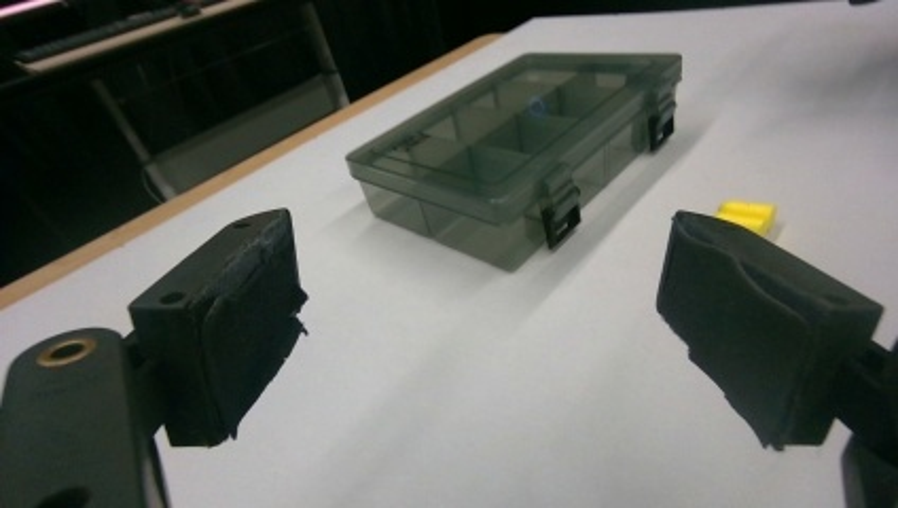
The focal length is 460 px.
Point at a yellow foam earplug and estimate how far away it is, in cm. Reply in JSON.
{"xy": [752, 214], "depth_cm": 22.1}
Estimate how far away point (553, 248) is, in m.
0.252
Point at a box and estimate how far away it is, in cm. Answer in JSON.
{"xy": [481, 174], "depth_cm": 25.6}
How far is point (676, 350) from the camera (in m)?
0.185
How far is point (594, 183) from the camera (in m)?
0.275
